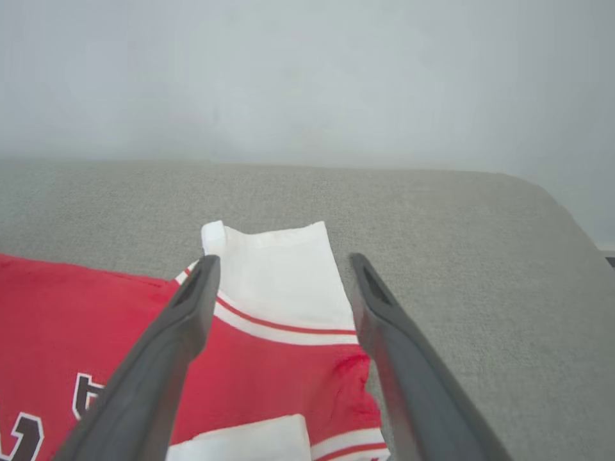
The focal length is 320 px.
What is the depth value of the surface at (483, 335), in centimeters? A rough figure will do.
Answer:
25 cm
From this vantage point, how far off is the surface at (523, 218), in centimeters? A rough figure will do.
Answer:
37 cm
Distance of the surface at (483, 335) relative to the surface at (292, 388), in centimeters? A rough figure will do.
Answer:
16 cm
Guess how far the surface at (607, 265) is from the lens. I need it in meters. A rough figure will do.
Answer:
0.33 m
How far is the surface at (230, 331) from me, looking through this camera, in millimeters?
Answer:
226 mm
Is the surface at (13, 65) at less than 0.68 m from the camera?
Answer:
Yes
